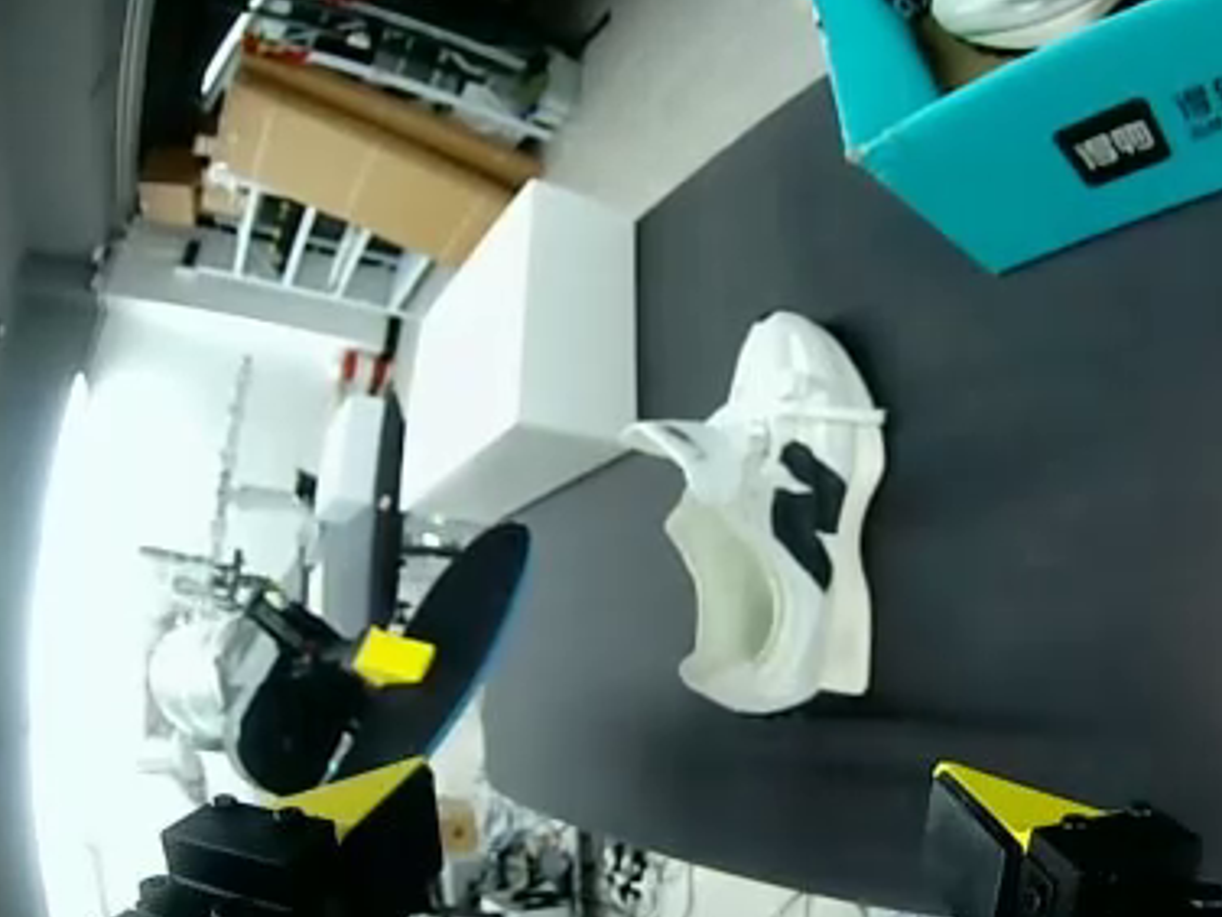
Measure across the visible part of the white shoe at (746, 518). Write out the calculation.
Actual span ≈ 14.5 cm
Opposite edges: (671, 537), (877, 488)
Span in pixels = √((877 - 671)² + (537 - 488)²) = 212 px
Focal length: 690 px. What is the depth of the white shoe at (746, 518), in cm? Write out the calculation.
Depth = focal length × actual span / span in pixels = 690 × 14.5 / 212 = 47.2 cm
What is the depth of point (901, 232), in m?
0.469
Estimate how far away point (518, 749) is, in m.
0.844
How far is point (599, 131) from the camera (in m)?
2.744
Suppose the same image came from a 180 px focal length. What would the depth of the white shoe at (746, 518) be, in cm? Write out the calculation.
Depth = focal length × actual span / span in pixels = 180 × 14.5 / 212 = 12.3 cm
